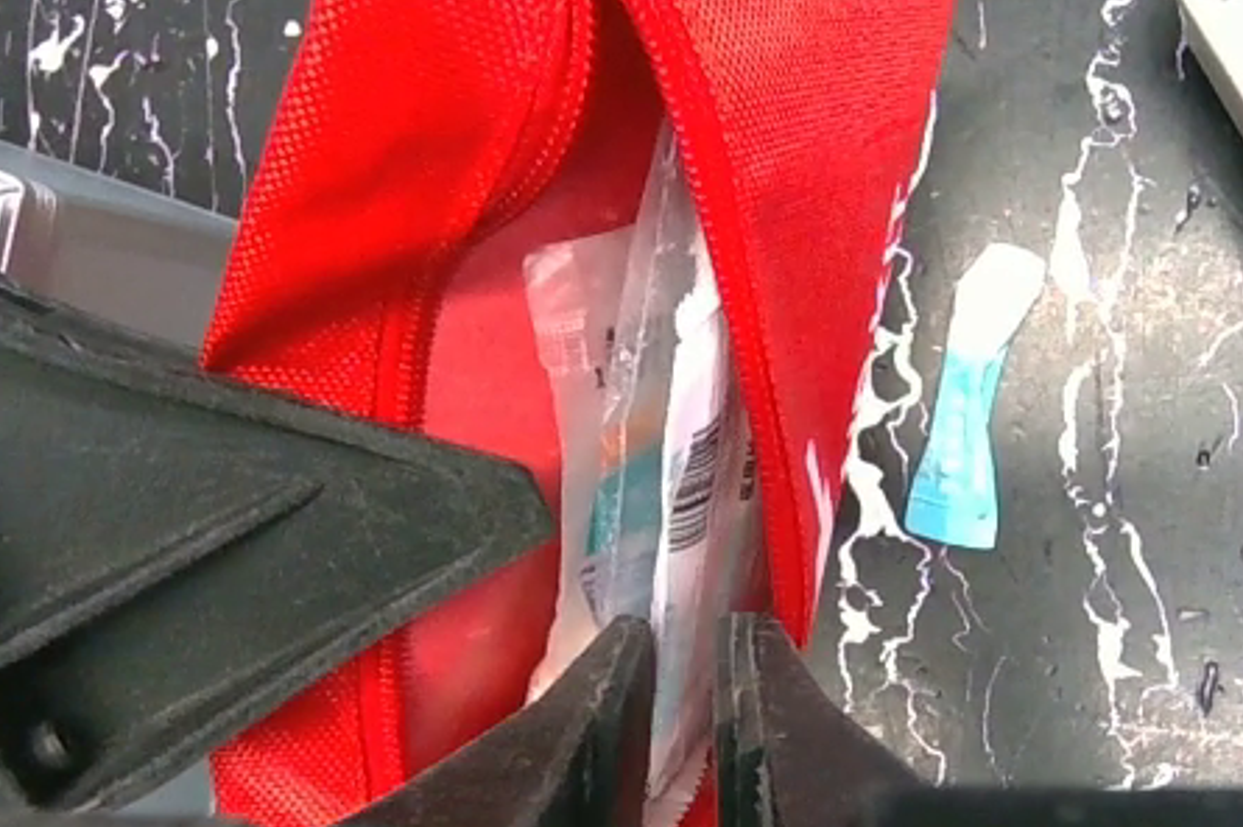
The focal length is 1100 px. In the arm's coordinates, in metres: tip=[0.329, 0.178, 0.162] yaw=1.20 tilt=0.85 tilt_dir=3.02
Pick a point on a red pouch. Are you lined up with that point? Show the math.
Red pouch: at (501, 46)
Going straight down, the gripper lands at: (703, 622)
Offset right in the image ≈ -0.013 m
Offset up in the image ≈ 0.070 m
Image right, in the arm's axes = (cos(yaw), sin(yaw)) = (cos(1.20), sin(1.20)) = (0.362, 0.932)
Image up, in the arm's axes = (-sin(yaw), cos(yaw)) = (-0.932, 0.362)
Move = offset right * image right + offset up * image up = -0.013 * (0.362, 0.932) + 0.070 * (-0.932, 0.362) = (-0.070, 0.013) m
New position = tip + move = (0.329, 0.178) + (-0.070, 0.013) = (0.259, 0.191) m
Distance to move = sqrt((-0.070)^2 + 0.013^2) = 0.071 m
Lined up (within 0.02 m)? 0.071 >= 0.02, so no
